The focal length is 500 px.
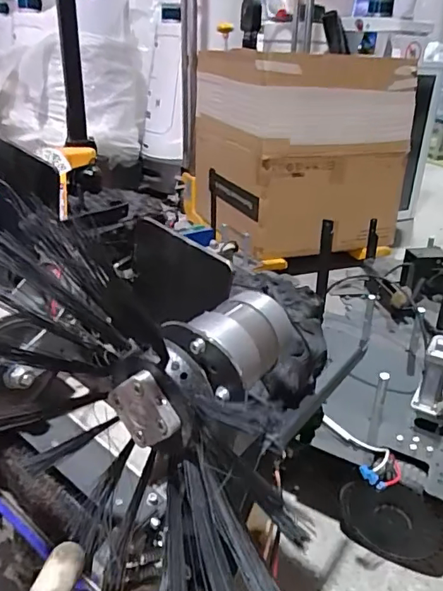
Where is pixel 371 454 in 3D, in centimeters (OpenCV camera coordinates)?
(22.4, 23.6, 73.7)

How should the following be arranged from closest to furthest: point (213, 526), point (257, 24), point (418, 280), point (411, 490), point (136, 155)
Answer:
point (213, 526) → point (411, 490) → point (418, 280) → point (257, 24) → point (136, 155)

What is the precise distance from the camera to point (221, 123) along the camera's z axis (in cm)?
178.5

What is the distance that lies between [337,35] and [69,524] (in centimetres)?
260.2

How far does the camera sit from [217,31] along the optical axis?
2323 mm

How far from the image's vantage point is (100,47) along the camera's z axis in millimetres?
2093

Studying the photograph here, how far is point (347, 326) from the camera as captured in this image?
1.099 meters

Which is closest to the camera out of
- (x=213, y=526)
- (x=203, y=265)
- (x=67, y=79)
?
(x=213, y=526)

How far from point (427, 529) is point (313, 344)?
16.81 inches

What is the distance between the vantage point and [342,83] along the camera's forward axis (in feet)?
5.037

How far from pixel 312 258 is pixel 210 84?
75.8cm

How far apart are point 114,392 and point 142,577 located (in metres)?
0.196

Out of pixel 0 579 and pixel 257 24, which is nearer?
pixel 0 579

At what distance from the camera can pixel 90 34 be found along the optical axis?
2.052m

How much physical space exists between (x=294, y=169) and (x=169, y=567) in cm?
141.0

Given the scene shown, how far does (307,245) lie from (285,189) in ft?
0.685

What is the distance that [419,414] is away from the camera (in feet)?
2.709

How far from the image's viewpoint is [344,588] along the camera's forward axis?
0.733 metres

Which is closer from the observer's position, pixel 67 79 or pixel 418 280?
pixel 418 280

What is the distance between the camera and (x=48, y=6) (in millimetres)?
1920

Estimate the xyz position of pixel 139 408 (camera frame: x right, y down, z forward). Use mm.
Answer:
(-43, 59, 264)

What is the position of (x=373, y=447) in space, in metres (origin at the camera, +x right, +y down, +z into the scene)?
(0.230, 0.230, 0.751)

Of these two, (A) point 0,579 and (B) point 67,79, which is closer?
(A) point 0,579
